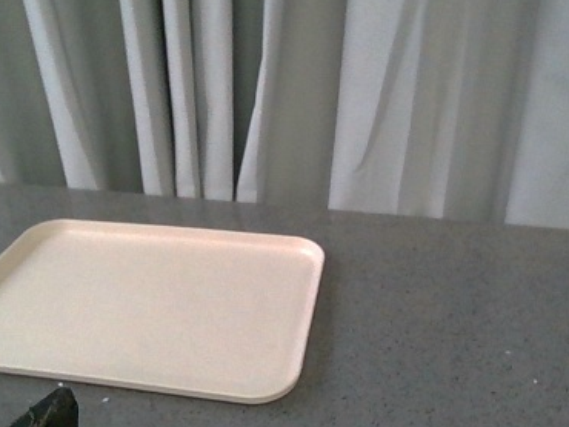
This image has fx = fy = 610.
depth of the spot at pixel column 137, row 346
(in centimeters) 47.9
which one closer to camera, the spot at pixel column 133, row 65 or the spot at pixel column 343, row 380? spot at pixel column 343, row 380
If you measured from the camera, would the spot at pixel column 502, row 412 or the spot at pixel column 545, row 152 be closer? spot at pixel column 502, row 412
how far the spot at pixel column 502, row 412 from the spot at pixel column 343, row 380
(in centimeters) 11.3
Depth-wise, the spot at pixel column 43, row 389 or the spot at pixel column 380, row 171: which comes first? spot at pixel column 43, row 389
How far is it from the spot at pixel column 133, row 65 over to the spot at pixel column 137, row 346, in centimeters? 31.6
